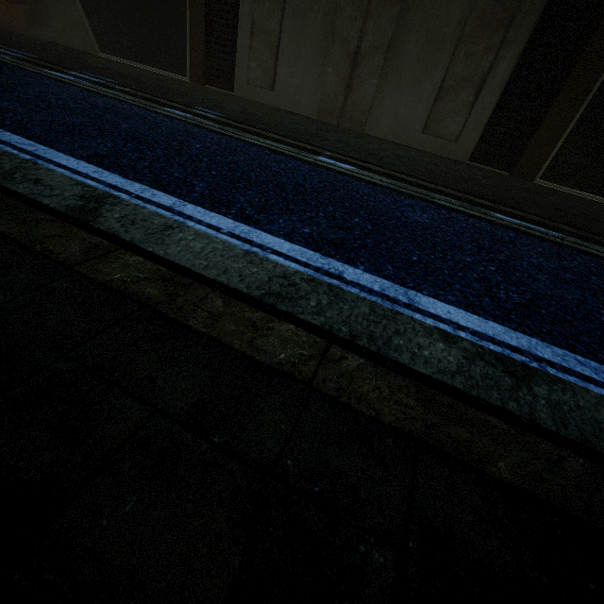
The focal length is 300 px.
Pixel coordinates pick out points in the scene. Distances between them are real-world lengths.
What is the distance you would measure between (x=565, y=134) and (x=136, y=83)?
1054 cm

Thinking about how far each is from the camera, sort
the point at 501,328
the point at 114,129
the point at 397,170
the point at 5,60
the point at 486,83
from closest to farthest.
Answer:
the point at 501,328 → the point at 114,129 → the point at 397,170 → the point at 5,60 → the point at 486,83

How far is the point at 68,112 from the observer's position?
12.5 ft

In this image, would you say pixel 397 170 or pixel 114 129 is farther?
pixel 397 170

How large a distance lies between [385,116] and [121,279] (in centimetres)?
967

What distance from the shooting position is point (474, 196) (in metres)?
4.93

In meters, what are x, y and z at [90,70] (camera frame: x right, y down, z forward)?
(-5.10, -5.58, 7.27)

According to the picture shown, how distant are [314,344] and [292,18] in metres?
10.9

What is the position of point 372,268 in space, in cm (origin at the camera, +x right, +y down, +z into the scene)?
(50, -24, 214)

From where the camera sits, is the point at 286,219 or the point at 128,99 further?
the point at 128,99

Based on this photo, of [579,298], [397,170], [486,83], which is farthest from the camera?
[486,83]

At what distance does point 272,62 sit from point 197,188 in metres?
9.12

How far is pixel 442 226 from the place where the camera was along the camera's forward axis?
10.8ft

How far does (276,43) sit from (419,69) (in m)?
4.27

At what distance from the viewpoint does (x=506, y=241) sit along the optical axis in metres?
3.39

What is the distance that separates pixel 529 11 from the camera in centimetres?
681

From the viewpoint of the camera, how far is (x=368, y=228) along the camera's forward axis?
2764mm

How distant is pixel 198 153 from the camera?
11.8 feet

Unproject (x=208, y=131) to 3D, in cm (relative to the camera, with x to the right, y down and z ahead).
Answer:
(-146, -266, 471)

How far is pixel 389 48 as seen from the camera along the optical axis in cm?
806

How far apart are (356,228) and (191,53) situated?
11.4 metres

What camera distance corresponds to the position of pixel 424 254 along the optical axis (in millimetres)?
2559

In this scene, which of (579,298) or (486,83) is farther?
(486,83)
